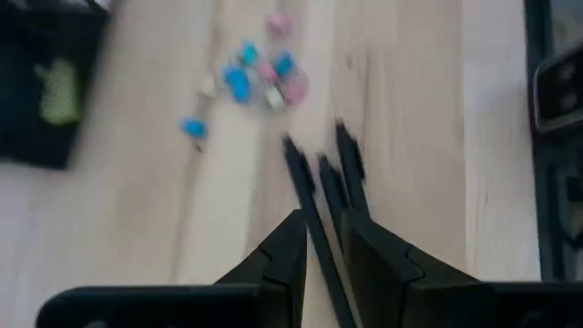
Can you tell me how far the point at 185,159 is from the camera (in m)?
0.202

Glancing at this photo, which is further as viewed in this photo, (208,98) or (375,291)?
(208,98)

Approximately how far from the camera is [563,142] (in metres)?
0.181

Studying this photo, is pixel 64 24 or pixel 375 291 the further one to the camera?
pixel 64 24

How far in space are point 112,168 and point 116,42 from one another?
0.099 m

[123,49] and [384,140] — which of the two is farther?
[123,49]

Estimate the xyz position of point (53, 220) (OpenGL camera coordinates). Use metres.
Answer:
(-0.163, -0.036, -0.198)

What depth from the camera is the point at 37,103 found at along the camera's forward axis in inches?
8.25

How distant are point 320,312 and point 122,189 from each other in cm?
15.3

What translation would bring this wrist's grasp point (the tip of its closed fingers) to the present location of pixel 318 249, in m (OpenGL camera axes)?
(0.005, -0.032, -0.075)

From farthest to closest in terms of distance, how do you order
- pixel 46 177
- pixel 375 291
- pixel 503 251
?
1. pixel 46 177
2. pixel 503 251
3. pixel 375 291

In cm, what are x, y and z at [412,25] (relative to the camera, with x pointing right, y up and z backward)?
(8.6, 10.3, -21.3)

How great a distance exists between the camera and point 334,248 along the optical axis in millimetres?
186

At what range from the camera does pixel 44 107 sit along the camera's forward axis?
0.208 m

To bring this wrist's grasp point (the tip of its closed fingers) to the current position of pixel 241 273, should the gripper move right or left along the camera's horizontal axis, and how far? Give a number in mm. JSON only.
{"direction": "left", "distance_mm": 21}

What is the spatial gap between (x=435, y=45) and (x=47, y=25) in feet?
0.943

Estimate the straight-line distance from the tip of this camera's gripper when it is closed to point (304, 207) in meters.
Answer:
0.081

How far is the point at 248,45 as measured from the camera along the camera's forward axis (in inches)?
8.46

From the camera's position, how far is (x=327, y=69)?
0.209 m

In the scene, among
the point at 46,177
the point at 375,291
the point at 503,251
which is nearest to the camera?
the point at 375,291

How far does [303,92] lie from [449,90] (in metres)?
0.100

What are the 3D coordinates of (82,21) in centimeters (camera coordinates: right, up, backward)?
(-15.9, 11.0, -21.9)

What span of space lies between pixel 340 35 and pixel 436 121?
3.60 inches

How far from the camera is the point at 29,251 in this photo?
195mm

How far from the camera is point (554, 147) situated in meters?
0.185

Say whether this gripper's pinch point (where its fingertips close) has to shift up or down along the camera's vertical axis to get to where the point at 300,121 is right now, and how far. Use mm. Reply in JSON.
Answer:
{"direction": "up", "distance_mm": 50}

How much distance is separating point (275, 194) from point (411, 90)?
117 millimetres
